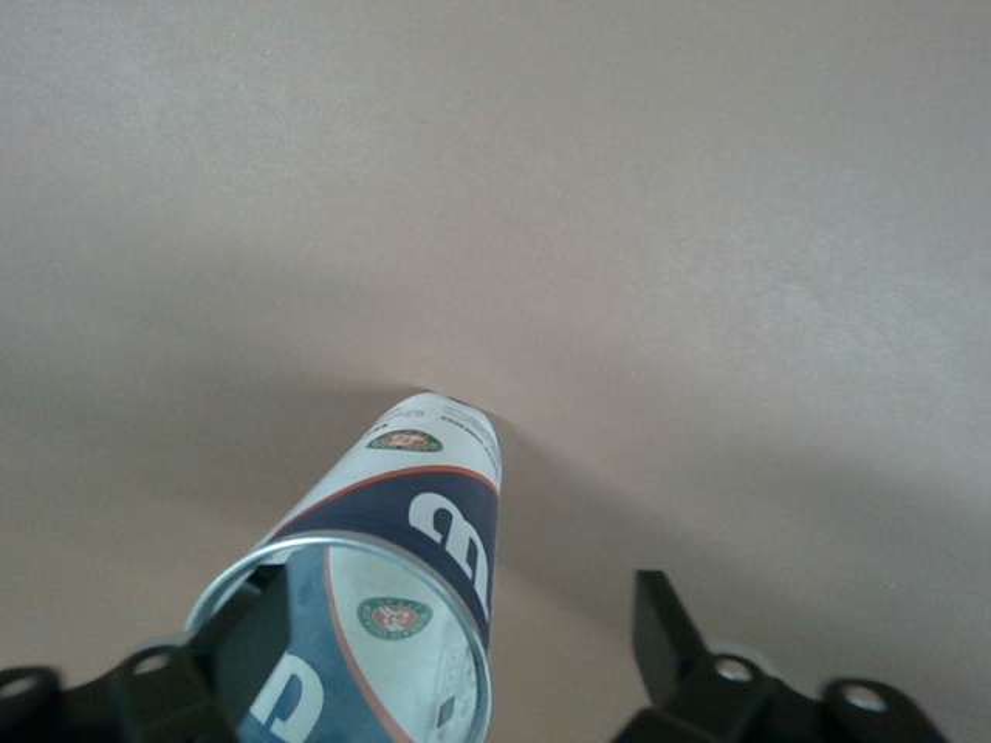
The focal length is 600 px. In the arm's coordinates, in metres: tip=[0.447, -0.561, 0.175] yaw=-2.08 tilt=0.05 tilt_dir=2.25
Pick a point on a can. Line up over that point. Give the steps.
Can: pixel (387, 548)
Going straight down, the gripper lands at: (462, 604)
Error right in the picture: about -0.016 m
Error up in the picture: about 0.024 m
Picture right, in the arm's axes = (cos(yaw), sin(yaw)) = (cos(-2.08), sin(-2.08)) = (-0.487, -0.873)
Picture up, in the arm's axes = (-sin(yaw), cos(yaw)) = (0.873, -0.487)
Move = error right * picture right + error up * picture up = -0.016 * (-0.487, -0.873) + 0.024 * (0.873, -0.487) = (0.029, 0.002) m
Goal = tip + move = (0.447, -0.561) + (0.029, 0.002) = (0.476, -0.559) m
Length of the move = sqrt(0.029^2 + 0.002^2) = 0.029 m
Already lined up (within 0.02 m)? 0.029 >= 0.02, so no
